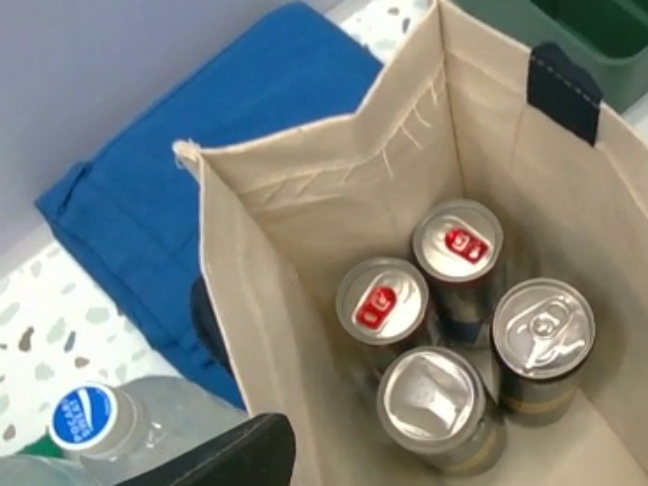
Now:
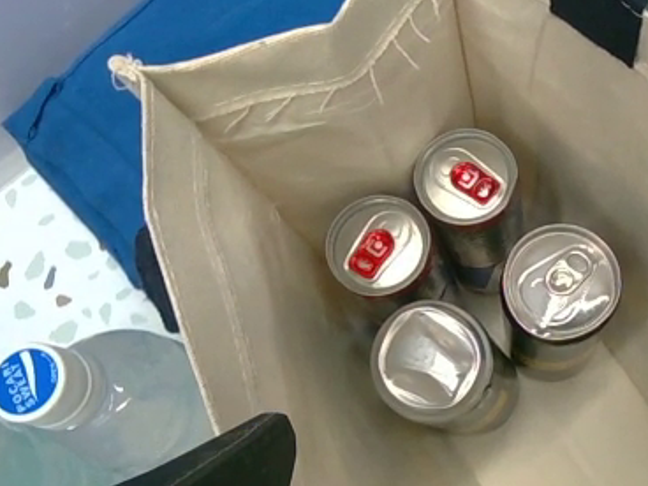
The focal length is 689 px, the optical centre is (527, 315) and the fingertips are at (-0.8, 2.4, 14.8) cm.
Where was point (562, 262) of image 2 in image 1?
[544, 311]
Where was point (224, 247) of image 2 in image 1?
[260, 296]
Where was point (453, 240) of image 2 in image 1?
[447, 297]
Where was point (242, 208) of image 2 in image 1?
[272, 266]
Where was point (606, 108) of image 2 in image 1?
[575, 180]
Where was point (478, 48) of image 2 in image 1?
[467, 133]
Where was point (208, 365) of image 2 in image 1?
[251, 390]
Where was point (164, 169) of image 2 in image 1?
[216, 232]
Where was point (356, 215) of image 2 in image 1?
[363, 275]
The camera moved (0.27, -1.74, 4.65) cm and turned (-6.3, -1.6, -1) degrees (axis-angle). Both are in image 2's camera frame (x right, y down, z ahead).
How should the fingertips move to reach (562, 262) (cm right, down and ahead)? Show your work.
In image 1: (544, 311)
Lens distortion: small
With the camera's turn undone = (544, 311) rotated by (6.3, 1.6, 1) degrees = (564, 235)
Disparity in y = 235 − 262 = -27 px
Pixels from centre = 235 − 315 = -80 px
Depth = (focal length × move down − pixels from centre × move ahead) ÷ disparity = (689 × (-1.74) − (-80) × 4.65) ÷ (-27) = (-1198.86 − (-372)) ÷ (-27) = -826.86 ÷ (-27) = 30.6 cm
Right of the camera = (x − centre x) × depth ÷ focal length = (562 − 527) × 30.6 ÷ 689 = 1.6 cm
Down from the camera = (y − centre y) × depth ÷ focal length = (262 − 315) × 30.6 ÷ 689 = -2.4 cm
Offset = (right, down, depth) − fingertips = (1.6, -2.4, 30.6) − (-0.8, 2.4, 14.8) = (2.4, -4.8, 15.8) cm
Would the fingertips close on that exact spot? no
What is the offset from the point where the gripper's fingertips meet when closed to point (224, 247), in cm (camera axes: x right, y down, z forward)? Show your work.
In image 1: (260, 296)
Lens distortion: small
With the camera's turn undone = (260, 296) rotated by (6.3, 1.6, 1) degrees = (281, 216)
Disparity in x = 281 − 224 = 57 px
Pixels from centre = 281 − 527 = -246 px
Depth = (focal length × move right − pixels from centre × move ahead) ÷ disparity = (689 × 0.27 − (-246) × 4.65) ÷ 57 = (186.03 − (-1143.9)) ÷ 57 = 1329.93 ÷ 57 = 23.3 cm
Right of the camera = (x − centre x) × depth ÷ focal length = (224 − 527) × 23.3 ÷ 689 = -10.2 cm
Down from the camera = (y − centre y) × depth ÷ focal length = (247 − 315) × 23.3 ÷ 689 = -2.3 cm
Offset = (right, down, depth) − fingertips = (-10.2, -2.3, 23.3) − (-0.8, 2.4, 14.8) = (-9.4, -4.7, 8.5) cm
Would the fingertips close on that exact spot? no
